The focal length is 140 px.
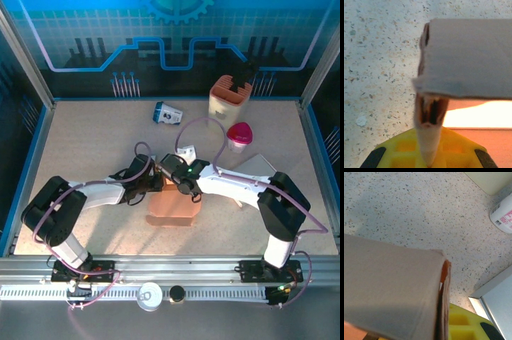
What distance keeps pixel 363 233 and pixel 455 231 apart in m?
0.14

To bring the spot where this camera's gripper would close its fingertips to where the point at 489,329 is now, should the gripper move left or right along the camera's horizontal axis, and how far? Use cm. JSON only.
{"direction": "right", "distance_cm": 2.3}

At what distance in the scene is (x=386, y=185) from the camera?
21.5cm

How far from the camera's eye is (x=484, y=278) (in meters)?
0.23

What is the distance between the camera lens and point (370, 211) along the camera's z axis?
0.20m

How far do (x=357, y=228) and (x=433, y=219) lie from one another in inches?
4.48

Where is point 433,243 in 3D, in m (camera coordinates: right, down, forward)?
(0.009, -0.020, 0.216)

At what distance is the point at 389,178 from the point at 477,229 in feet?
0.57

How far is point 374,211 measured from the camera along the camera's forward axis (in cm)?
19.9

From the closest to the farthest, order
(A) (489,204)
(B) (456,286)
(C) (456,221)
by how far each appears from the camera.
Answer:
(B) (456,286) → (C) (456,221) → (A) (489,204)

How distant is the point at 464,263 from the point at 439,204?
109 millimetres

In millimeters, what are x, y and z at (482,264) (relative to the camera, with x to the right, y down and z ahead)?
(94, 16, 235)

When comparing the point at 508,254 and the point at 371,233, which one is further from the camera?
the point at 508,254

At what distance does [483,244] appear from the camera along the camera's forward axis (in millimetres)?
247

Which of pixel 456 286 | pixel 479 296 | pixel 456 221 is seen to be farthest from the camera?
pixel 456 221

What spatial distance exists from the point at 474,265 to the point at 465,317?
0.17m

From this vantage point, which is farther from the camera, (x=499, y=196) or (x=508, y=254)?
(x=499, y=196)

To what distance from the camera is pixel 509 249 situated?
0.867ft

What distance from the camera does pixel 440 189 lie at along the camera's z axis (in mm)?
247

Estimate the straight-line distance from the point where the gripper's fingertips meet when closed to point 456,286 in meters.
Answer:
0.12

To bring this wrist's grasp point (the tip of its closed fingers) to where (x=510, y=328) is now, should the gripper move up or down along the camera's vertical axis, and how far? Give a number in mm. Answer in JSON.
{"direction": "down", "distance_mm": 65}

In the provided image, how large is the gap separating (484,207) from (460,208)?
5.7 cm

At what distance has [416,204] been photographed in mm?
223

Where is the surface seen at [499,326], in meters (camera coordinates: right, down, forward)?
(0.096, 0.096, 0.181)

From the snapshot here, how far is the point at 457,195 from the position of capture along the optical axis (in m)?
0.26

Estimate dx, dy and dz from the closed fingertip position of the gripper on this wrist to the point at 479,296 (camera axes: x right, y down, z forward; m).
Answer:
(0.068, 0.021, 0.094)

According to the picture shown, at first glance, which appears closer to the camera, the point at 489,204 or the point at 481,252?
the point at 481,252
